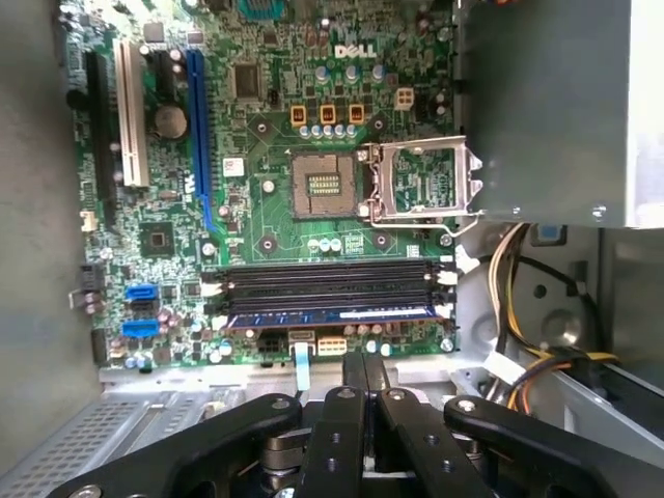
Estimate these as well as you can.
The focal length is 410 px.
camera depth of the ram at [332, 311] (cm):
26.5
distance from the processor socket at [323, 186] to the motherboard at [311, 135] (cm):
3.3
nearer of pixel [180, 454] and pixel [95, 123]:
pixel [180, 454]
the motherboard at [311, 135]/pixel [286, 412] farther from lens:
motherboard at [311, 135]
camera depth of the processor socket at [323, 186] (cm):
26.8
camera depth of pixel [501, 23] (cm):
21.3
viewer distance to pixel [442, 160] (cm):
26.9
pixel [501, 23] to the ram at [332, 311] dist (cm):
18.9
